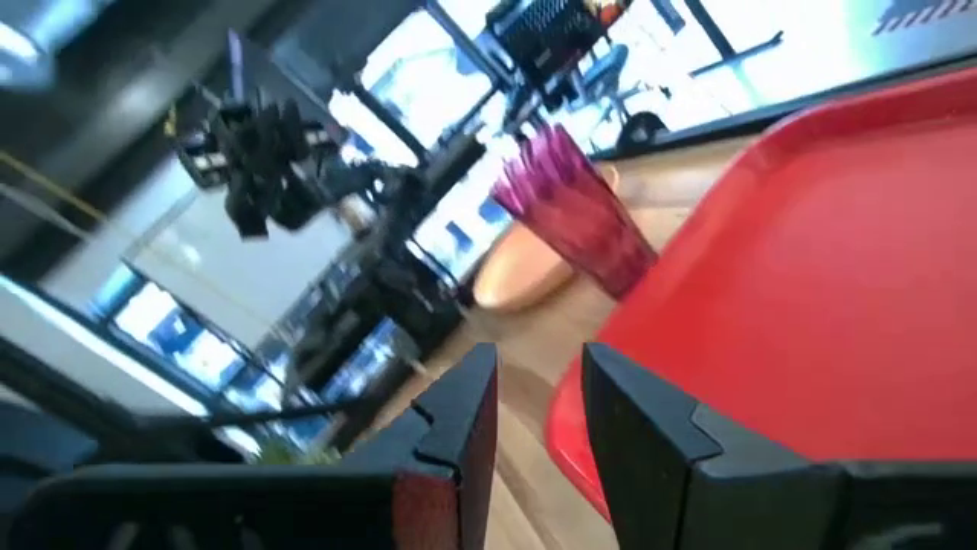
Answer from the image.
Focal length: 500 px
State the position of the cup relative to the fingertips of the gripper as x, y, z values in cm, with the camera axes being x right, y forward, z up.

[5.5, 31.9, 7.1]

